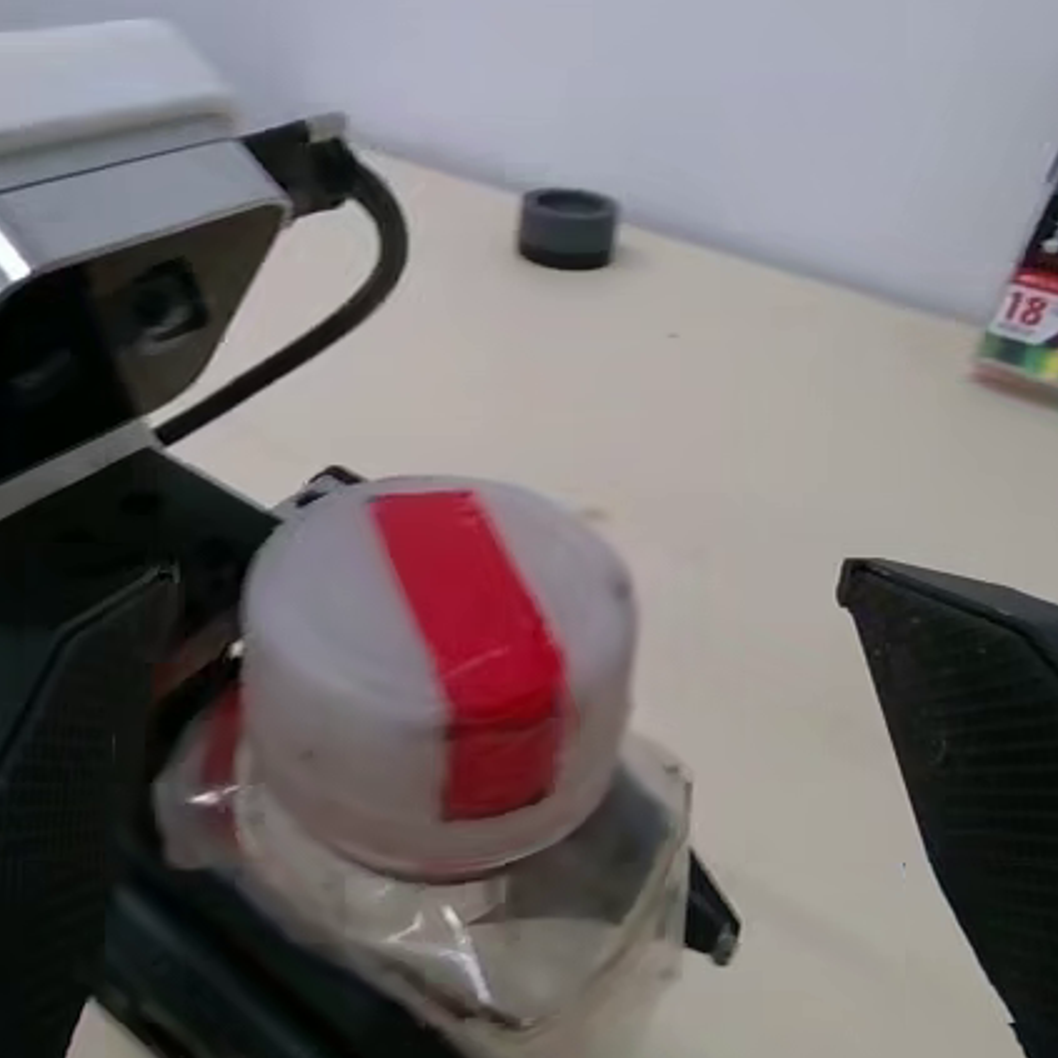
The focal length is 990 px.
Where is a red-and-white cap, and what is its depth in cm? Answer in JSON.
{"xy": [438, 626], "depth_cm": 8.9}
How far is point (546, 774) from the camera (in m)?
0.090
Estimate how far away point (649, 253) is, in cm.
66.3
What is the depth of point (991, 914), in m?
0.078
